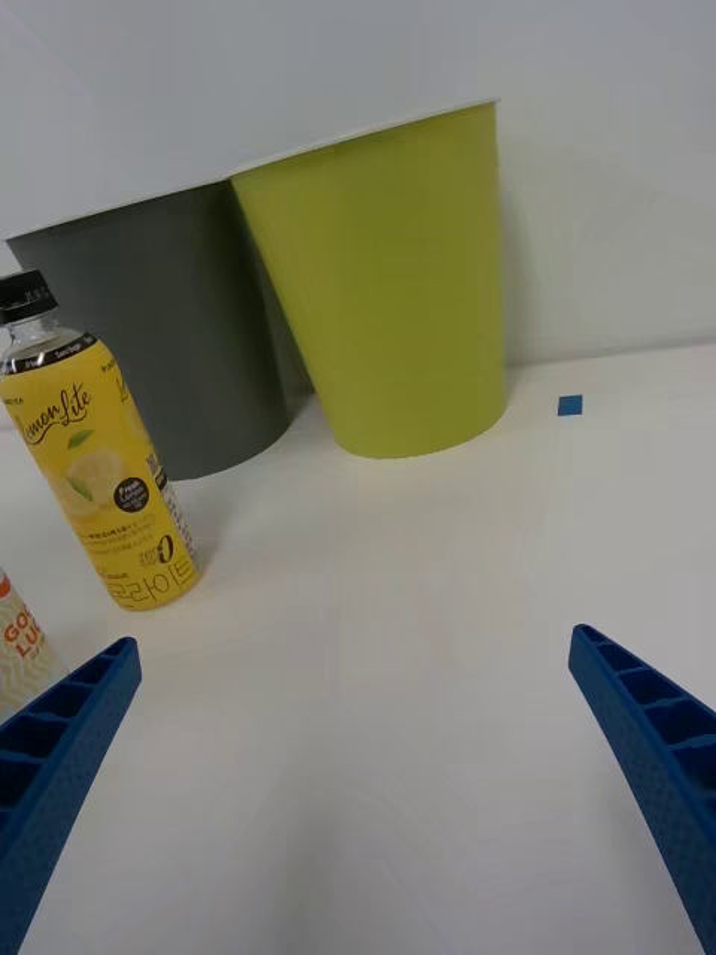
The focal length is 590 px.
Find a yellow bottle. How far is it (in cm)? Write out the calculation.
Position in the image: (73, 406)
Opposite edges: (39, 465), (136, 412)
Size in the image = sqrt((136 - 39)^2 + (465 - 412)^2) = 111 px
True size: about 6.0 cm
Distance from the camera = focal length * true size / size in the image = 590 * 6.0 / 111 = 31.9 cm
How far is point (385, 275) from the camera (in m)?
0.393
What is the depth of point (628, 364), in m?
0.526
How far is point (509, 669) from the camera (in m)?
0.268
